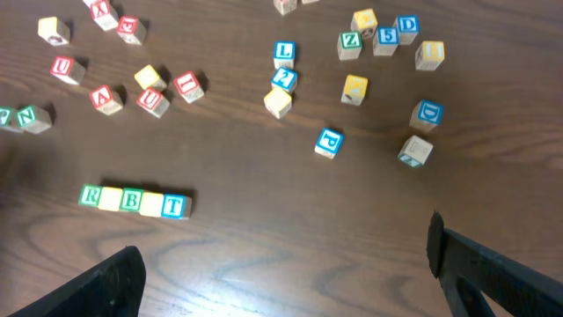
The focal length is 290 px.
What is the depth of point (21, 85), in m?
0.474
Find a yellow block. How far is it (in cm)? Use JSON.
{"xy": [110, 197], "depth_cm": 39.2}
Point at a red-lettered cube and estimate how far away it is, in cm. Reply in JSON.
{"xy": [104, 97], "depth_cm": 42.6}
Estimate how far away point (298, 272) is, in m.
0.386
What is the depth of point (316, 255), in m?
0.390
